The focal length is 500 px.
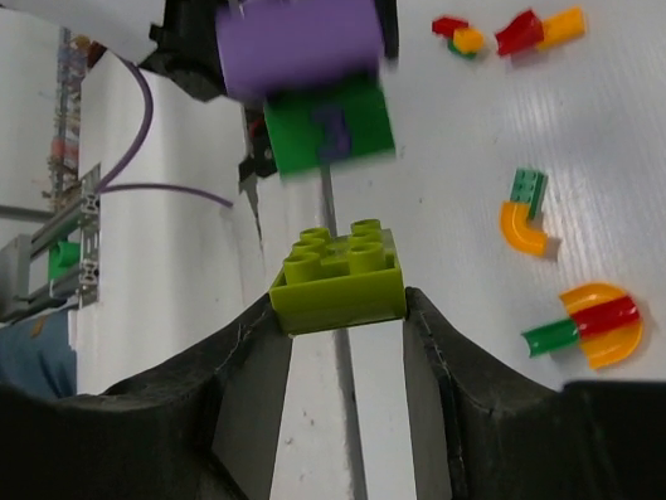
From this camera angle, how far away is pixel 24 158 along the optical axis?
2102 millimetres

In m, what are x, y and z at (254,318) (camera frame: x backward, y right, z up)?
(-0.115, -0.018, -0.016)

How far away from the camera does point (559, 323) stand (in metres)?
0.286

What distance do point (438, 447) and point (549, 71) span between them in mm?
325

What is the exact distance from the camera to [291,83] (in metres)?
0.102

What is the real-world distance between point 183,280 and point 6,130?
191.9 cm

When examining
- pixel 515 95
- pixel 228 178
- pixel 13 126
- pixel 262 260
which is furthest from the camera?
pixel 13 126

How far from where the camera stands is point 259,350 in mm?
106

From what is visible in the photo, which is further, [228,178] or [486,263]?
[228,178]

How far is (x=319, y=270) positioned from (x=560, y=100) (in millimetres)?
266

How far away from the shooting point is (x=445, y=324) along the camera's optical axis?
109mm

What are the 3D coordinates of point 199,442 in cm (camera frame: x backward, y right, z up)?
(-6.9, -1.8, -2.6)

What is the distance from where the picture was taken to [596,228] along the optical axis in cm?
29.4

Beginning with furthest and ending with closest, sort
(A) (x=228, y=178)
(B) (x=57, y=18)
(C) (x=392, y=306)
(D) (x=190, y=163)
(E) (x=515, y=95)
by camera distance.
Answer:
(D) (x=190, y=163) → (A) (x=228, y=178) → (B) (x=57, y=18) → (E) (x=515, y=95) → (C) (x=392, y=306)

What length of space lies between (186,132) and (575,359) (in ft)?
1.858

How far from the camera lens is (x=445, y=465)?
0.063 metres

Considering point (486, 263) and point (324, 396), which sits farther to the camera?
point (324, 396)

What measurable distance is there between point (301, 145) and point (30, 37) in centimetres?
272.6

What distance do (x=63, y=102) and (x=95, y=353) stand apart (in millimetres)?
1824

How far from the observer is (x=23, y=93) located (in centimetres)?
218.5

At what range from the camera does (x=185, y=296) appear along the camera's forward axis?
640mm

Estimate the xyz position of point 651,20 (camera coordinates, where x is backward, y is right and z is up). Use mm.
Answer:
(-282, 194, 139)

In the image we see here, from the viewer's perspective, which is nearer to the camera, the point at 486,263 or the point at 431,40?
the point at 486,263
